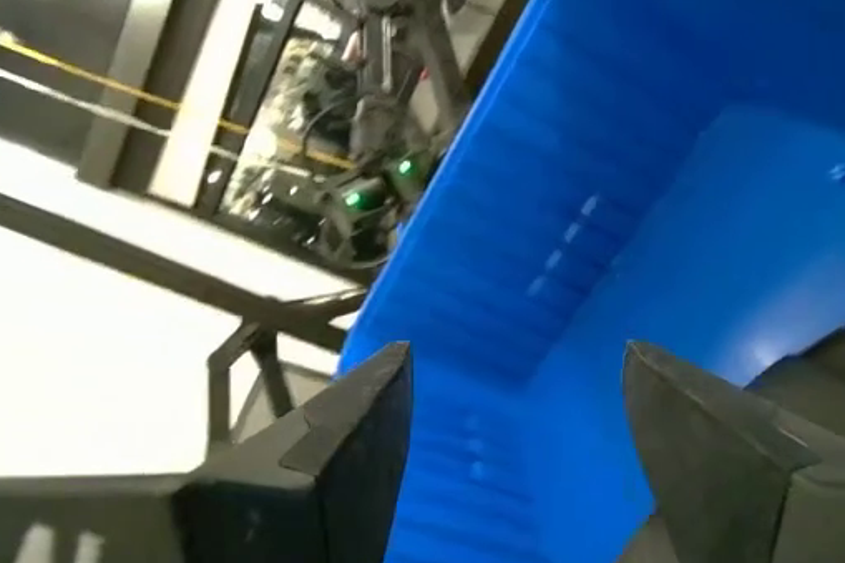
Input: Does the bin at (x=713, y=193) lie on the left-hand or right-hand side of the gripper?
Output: right
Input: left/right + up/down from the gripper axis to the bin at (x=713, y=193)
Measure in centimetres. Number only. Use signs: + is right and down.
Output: (19.3, 4.5)
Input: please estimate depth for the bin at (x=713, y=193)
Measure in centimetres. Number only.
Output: 46.3
